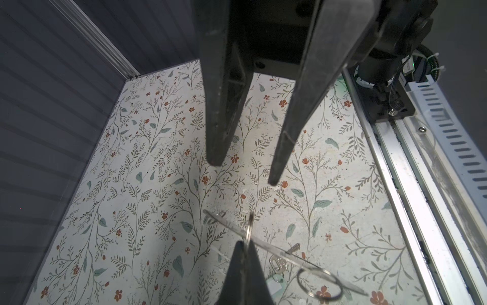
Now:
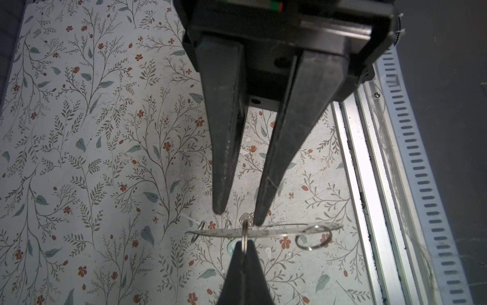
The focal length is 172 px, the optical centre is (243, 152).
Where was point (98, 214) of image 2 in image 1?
[141, 239]
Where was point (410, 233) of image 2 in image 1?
out of view
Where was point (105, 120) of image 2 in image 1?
[160, 158]
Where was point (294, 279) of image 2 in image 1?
out of view
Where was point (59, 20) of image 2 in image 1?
[143, 89]
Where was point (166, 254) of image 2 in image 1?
[192, 289]
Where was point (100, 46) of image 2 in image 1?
[166, 104]
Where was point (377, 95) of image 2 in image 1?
[423, 130]
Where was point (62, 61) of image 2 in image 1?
[139, 116]
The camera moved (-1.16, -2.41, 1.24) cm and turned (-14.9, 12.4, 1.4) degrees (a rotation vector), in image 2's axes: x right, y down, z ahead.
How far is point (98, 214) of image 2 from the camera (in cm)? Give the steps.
Same point in image 1: (141, 239)
Lens distortion: small, but non-square pixels can throw off triangulation
Estimated depth ≈ 31.3 cm
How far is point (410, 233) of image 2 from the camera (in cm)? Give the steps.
Same point in image 1: out of view, so can't triangulate
Estimated depth ≈ 26.0 cm
